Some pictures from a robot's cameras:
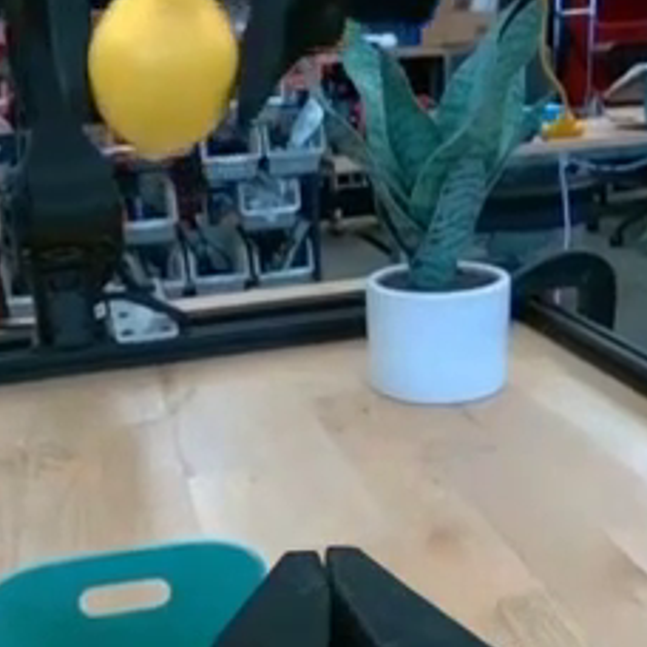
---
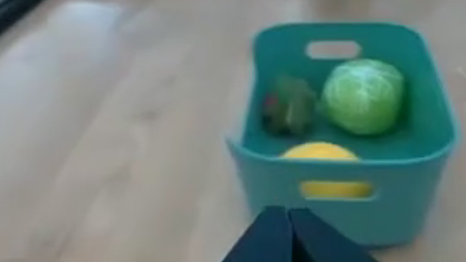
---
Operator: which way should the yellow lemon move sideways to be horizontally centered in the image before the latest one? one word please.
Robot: right
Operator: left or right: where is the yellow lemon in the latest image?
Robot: right
